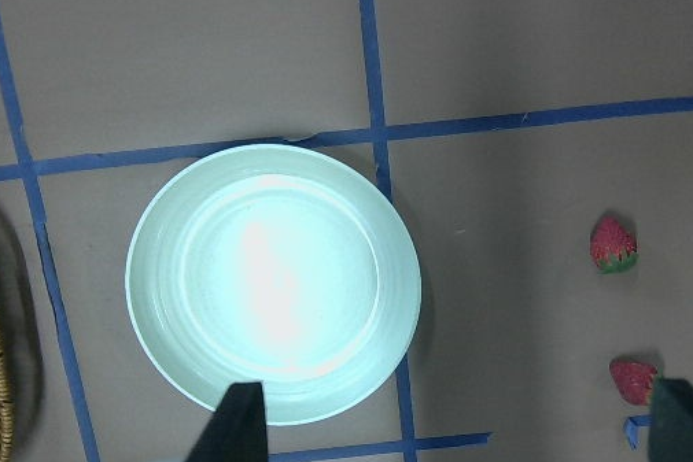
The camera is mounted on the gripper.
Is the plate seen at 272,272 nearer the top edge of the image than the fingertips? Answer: yes
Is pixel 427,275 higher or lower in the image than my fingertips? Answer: higher
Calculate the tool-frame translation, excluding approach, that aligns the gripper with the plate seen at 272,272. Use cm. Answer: 11.5 centimetres left, then 4.3 centimetres down
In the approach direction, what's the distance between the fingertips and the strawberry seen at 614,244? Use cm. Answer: 28.4 centimetres
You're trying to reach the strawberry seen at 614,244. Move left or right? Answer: right
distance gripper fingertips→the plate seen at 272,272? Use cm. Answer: 31.2 centimetres
